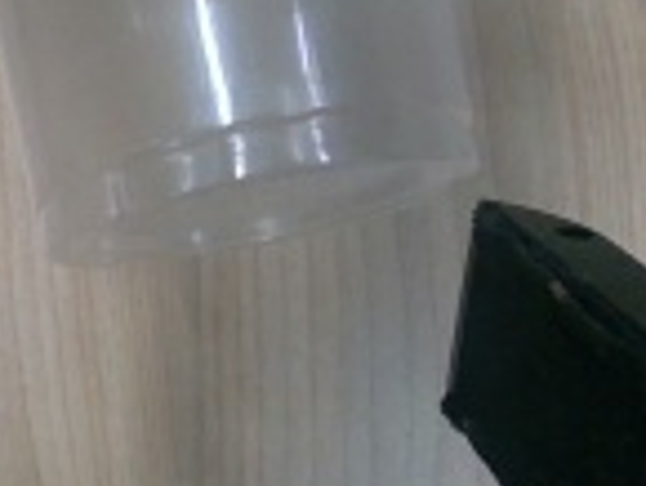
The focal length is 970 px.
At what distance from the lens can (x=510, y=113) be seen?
23.1cm

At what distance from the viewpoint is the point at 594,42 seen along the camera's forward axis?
0.770ft

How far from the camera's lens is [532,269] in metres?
0.095

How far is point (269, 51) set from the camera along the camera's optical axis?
116 millimetres

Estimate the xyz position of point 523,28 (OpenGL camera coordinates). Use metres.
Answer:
(0.043, 0.048, -0.230)

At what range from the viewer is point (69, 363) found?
0.206 m

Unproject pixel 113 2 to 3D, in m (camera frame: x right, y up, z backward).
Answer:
(-0.025, 0.029, -0.115)

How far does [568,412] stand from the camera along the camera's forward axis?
0.292ft

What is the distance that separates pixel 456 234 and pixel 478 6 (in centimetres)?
5.1

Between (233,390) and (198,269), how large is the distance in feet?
0.093

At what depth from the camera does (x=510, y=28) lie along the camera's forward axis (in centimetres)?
22.9

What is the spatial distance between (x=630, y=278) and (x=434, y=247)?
0.449ft

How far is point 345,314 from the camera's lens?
0.224 metres

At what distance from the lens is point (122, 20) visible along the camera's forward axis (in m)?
0.115

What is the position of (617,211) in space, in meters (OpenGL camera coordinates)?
(0.065, 0.007, -0.240)

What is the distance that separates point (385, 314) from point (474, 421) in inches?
4.72
